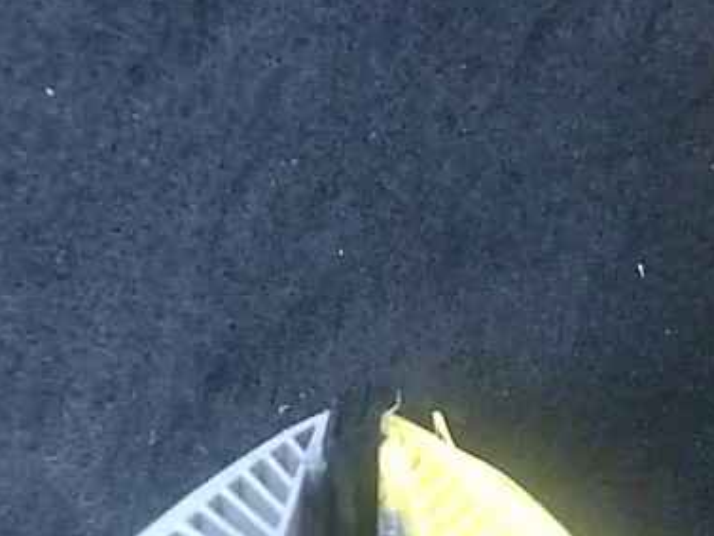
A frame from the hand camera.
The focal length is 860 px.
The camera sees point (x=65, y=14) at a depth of 0.14 metres.
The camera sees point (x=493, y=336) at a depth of 0.14 metres.
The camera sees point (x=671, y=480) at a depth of 0.14 metres.
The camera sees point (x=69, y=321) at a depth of 0.14 metres.
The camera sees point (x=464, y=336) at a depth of 0.14 metres.
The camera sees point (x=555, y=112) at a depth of 0.14 metres.
